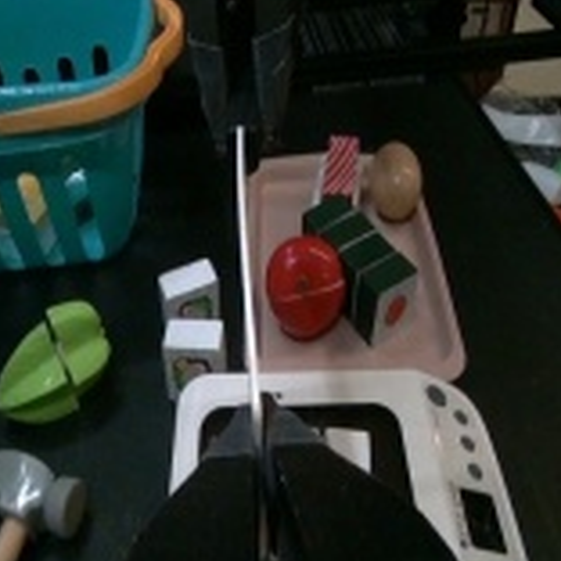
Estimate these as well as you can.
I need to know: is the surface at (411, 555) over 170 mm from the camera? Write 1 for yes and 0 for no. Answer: 0
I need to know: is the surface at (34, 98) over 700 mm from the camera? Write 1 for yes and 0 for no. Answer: 0
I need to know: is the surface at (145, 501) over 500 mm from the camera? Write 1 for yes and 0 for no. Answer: 0
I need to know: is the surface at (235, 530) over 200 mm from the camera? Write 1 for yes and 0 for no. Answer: 0
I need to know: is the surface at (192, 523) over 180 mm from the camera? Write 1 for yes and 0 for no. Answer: 0
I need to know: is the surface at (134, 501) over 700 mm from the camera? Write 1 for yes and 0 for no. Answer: 0
